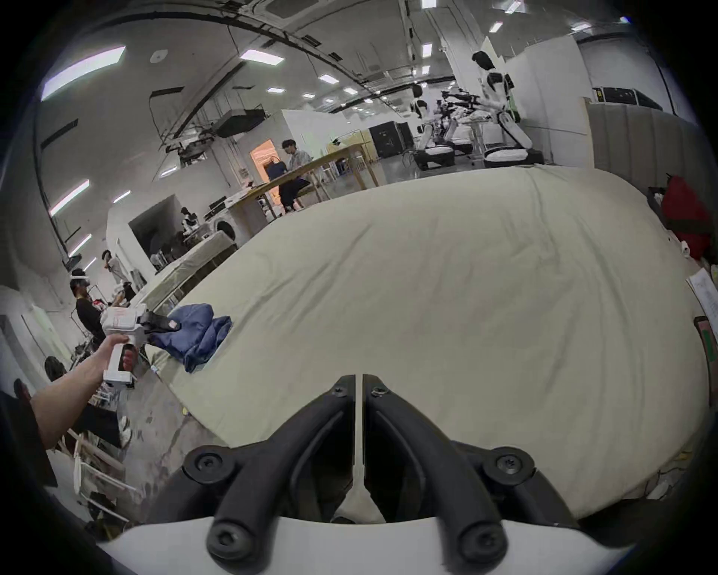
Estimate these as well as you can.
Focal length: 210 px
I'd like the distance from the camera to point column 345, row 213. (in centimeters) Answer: about 78.7 centimeters
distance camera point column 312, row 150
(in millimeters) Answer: about 6256 millimeters
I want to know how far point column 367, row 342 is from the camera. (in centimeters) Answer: about 26.6 centimeters
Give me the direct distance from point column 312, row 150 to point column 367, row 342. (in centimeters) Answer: about 786.0 centimeters
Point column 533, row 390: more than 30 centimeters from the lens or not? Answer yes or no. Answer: no
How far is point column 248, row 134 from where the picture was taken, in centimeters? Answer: about 564.3 centimeters
